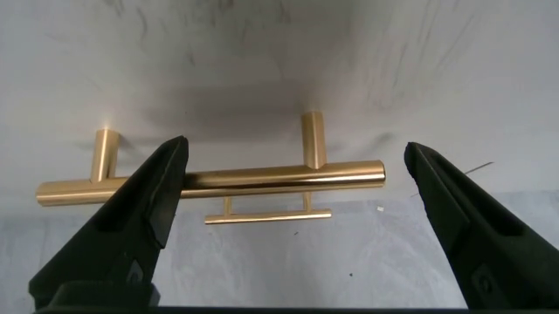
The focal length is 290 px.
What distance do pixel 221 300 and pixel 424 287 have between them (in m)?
0.354

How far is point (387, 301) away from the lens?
47.5 cm

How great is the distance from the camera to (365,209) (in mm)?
533

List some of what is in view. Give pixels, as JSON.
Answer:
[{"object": "gold handle", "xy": [253, 180]}]

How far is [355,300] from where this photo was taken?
0.484m

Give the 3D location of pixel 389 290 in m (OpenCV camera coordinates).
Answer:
(0.185, 0.228, 0.487)

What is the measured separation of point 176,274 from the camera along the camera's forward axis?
0.539 m

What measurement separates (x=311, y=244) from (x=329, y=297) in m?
0.094

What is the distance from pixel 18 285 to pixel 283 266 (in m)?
0.542

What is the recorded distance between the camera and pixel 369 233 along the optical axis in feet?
1.704

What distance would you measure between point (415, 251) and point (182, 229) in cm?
43.7

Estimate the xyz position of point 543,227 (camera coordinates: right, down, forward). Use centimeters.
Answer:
(45.3, 12.0, 49.2)

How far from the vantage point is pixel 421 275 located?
0.488 meters

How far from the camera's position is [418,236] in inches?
20.02

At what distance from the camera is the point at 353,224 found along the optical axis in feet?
1.732
